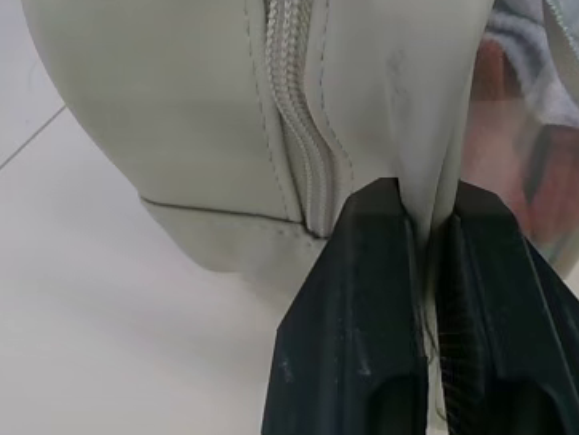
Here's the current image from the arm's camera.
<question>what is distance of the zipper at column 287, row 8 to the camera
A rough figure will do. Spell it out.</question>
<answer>Ninety-three millimetres</answer>
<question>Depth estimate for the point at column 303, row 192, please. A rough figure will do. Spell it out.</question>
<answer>One hundred twenty-seven millimetres</answer>
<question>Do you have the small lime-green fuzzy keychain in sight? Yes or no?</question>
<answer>No</answer>
